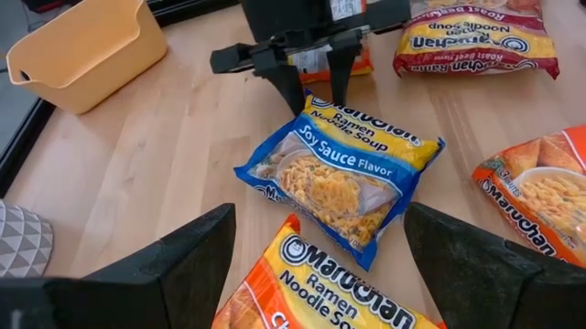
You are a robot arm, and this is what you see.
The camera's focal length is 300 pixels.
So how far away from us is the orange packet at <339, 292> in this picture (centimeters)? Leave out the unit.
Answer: 18.9
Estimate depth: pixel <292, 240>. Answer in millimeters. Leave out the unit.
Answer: 214
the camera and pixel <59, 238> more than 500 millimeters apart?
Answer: no
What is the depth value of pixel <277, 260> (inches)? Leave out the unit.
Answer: 8.2
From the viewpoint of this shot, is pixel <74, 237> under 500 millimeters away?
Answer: yes
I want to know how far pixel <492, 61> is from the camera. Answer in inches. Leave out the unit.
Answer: 10.0
